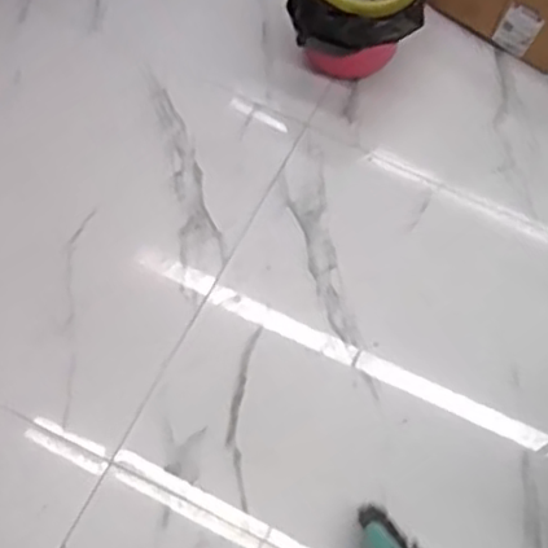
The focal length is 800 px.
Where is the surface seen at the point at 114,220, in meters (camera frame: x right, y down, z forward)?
(-0.311, -0.101, 1.594)

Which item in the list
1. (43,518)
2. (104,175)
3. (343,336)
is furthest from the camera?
(104,175)

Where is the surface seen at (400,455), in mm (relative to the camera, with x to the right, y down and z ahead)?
(223, 318, 1386)

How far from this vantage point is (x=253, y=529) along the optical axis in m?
1.346

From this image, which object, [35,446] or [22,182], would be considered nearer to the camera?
[35,446]

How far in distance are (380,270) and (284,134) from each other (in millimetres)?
346

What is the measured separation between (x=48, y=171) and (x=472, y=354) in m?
0.902

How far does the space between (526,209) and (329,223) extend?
38.6 cm

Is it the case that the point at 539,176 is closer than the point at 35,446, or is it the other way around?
the point at 35,446

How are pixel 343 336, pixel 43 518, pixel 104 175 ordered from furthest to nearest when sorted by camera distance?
pixel 104 175
pixel 343 336
pixel 43 518

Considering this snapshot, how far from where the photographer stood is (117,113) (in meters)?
1.689

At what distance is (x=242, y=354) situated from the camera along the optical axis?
4.827 feet

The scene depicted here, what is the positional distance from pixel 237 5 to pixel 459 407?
3.091 ft

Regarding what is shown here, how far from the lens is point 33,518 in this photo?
1.340 m

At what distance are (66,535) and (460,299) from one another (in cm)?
82.1

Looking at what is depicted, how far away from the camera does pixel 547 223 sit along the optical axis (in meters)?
1.561

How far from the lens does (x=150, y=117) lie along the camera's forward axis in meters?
1.678

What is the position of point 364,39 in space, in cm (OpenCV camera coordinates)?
(16.6, -42.5, 151.0)

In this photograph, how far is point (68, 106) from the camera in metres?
1.693

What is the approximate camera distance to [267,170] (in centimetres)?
162.5

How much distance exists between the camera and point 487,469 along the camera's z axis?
1379 mm

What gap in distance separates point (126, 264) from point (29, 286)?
0.606ft

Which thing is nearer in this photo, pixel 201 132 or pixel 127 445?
pixel 127 445
